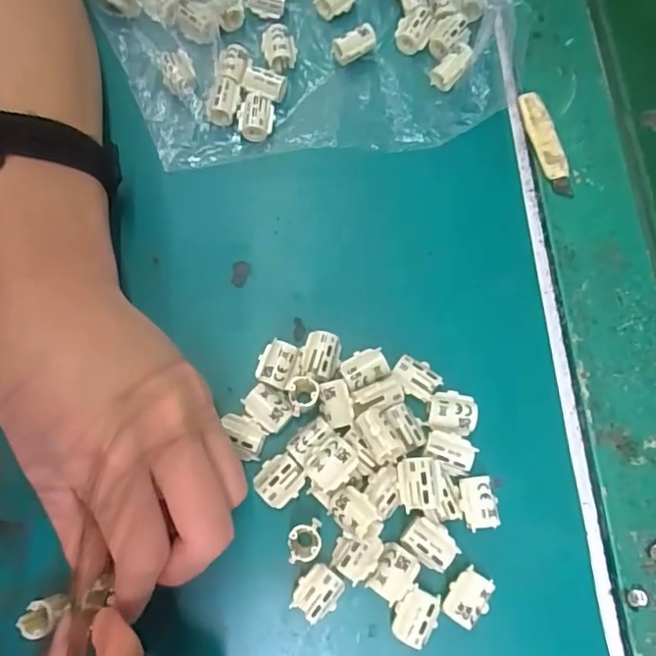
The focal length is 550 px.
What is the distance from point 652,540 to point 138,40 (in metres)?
0.362

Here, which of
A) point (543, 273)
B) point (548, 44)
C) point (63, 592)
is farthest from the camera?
point (548, 44)

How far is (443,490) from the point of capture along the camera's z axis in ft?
0.782

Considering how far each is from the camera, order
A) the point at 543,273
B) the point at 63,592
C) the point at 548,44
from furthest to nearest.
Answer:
1. the point at 548,44
2. the point at 543,273
3. the point at 63,592

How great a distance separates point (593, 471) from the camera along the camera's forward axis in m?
0.257

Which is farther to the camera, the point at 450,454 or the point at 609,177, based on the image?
the point at 609,177

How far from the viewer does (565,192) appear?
0.973 feet

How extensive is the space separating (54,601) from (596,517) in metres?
0.239

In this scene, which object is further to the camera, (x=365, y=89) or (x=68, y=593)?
(x=365, y=89)

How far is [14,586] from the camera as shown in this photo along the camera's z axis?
0.218 meters

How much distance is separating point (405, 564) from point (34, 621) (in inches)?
6.14

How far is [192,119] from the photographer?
0.987ft

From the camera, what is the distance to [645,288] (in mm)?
283

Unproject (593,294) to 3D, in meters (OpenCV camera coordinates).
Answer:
(0.131, -0.016, 0.281)

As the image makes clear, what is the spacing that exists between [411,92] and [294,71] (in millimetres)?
66

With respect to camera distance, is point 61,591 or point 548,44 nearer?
point 61,591

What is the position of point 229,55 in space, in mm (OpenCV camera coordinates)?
(-55, -148, 304)

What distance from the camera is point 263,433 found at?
0.820ft

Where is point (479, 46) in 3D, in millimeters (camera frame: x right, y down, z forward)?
(77, -143, 292)

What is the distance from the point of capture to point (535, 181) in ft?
0.990

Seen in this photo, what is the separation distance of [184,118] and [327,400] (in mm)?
174

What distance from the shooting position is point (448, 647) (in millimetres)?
237
